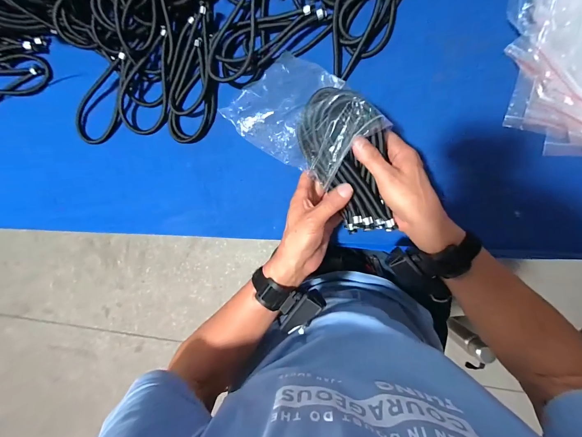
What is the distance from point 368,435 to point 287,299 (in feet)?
0.569

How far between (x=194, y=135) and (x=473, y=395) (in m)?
0.501

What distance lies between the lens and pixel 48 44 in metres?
0.491

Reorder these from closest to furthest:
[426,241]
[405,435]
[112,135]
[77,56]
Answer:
[405,435], [426,241], [112,135], [77,56]

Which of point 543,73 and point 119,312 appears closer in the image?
point 543,73

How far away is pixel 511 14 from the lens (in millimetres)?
403

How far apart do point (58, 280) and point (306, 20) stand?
161.5 centimetres

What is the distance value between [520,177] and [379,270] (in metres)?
0.275

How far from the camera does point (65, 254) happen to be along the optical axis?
4.309 feet

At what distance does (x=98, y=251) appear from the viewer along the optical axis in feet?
4.202

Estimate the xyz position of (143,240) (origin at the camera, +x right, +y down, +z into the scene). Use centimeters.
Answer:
(-71.1, 10.4, 127.9)

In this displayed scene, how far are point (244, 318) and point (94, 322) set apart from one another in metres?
1.401

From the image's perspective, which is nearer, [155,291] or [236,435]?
[236,435]

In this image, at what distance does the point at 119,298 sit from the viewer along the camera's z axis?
127.4 centimetres

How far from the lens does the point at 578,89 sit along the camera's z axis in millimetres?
344

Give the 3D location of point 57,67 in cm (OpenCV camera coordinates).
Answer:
(-44.5, -28.8, 50.7)

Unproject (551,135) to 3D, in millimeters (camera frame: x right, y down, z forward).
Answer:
(377, -120, 385)

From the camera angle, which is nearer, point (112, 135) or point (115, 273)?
point (112, 135)

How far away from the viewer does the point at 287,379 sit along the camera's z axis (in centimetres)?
28.7

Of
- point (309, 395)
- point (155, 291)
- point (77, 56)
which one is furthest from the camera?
point (155, 291)

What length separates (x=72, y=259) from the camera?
131.8cm

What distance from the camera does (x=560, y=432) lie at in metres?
0.248

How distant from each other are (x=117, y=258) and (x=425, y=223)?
1.409 m
